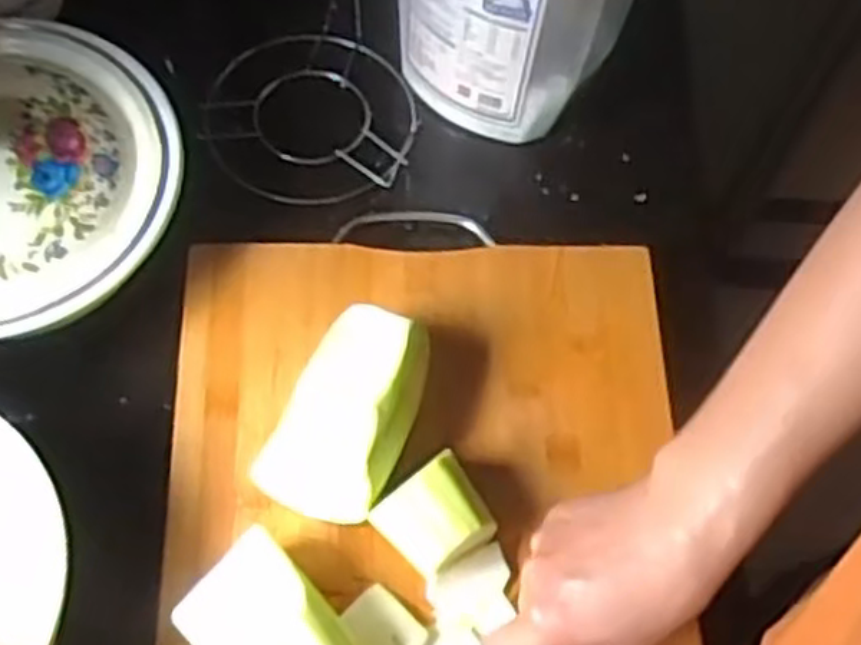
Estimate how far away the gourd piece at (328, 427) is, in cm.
54.8
